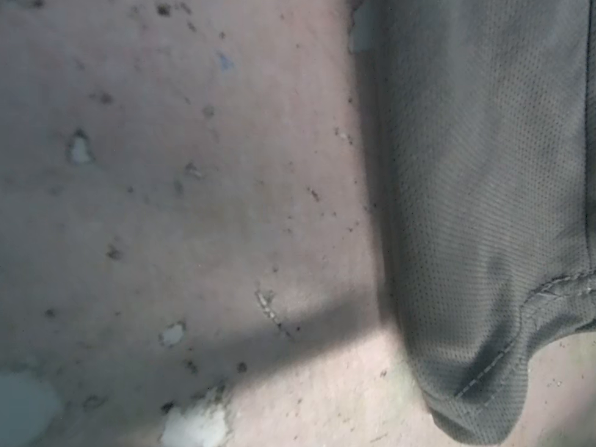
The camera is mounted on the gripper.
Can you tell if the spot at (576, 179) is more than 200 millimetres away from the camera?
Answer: No
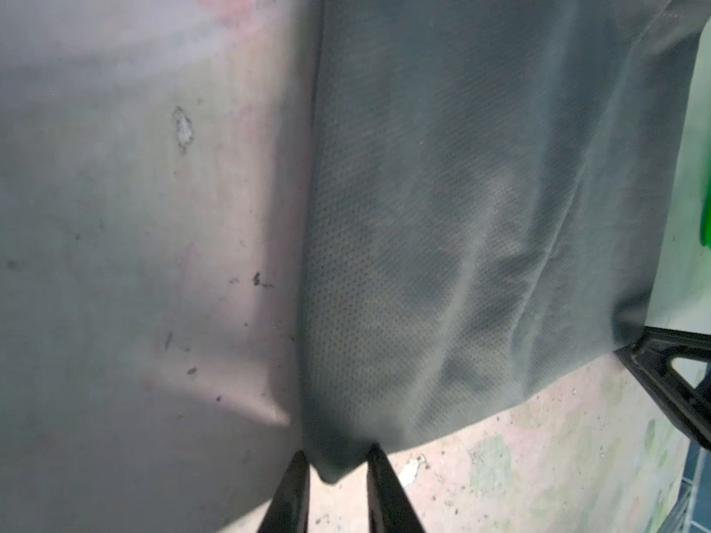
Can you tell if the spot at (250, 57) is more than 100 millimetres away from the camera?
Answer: No
